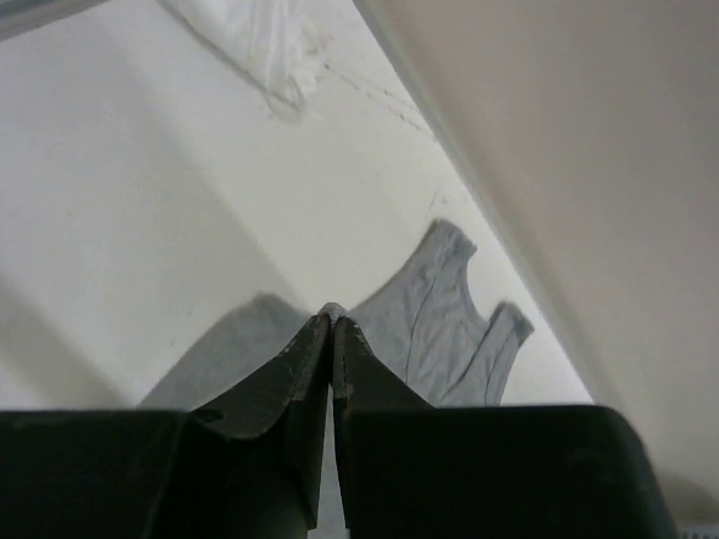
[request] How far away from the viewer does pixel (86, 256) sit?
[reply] Roughly 0.295 m
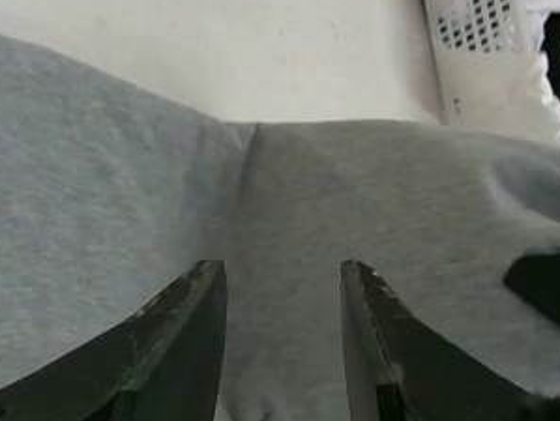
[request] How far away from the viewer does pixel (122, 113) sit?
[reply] Roughly 0.338 m
